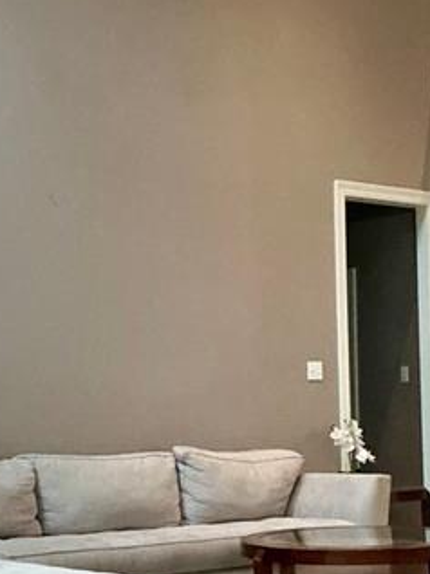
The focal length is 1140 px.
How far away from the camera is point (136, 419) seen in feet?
19.9

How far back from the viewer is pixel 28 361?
5.70m

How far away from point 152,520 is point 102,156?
1.96m

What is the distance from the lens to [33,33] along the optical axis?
19.7 ft

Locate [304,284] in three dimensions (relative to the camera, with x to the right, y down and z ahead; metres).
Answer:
(0.54, -0.01, 6.90)

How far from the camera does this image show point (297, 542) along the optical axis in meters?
4.40

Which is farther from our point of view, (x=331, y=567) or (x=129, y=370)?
(x=129, y=370)

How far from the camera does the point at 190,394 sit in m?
6.29

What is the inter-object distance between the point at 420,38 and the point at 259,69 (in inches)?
57.1

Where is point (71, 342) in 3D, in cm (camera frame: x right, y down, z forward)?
(-73, 29, 587)

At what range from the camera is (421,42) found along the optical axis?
779 centimetres

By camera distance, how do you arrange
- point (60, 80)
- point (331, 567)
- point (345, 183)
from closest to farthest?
point (331, 567) → point (60, 80) → point (345, 183)

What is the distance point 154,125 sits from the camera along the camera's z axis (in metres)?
6.38

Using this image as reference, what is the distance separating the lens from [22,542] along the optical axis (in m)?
4.81

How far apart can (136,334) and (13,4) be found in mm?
1769

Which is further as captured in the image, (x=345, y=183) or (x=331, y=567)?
(x=345, y=183)

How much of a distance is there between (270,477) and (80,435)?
39.4 inches

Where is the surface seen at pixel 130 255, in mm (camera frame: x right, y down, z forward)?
(-448, -162, 6170)

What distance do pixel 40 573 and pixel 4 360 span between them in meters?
2.21

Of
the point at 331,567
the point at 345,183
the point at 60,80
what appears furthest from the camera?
the point at 345,183

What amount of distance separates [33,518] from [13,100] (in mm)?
2118

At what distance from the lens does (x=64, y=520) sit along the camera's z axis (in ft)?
17.2
